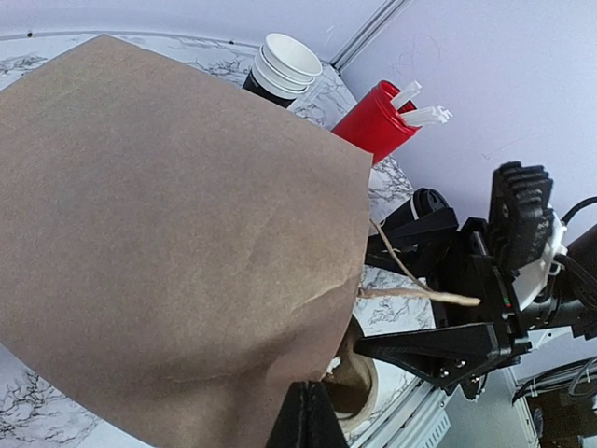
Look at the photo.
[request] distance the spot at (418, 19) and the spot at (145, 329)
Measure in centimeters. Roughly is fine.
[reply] Approximately 85 centimeters.
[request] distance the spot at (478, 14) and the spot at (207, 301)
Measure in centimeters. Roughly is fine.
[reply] Approximately 79 centimeters.
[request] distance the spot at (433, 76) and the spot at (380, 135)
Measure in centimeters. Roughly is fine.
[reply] Approximately 33 centimeters.
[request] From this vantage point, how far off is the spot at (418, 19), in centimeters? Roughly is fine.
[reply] I'd say 63 centimeters.
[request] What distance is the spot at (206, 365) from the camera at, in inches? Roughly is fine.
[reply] It's roughly 4 inches from the lens.
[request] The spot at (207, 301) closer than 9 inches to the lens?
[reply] yep
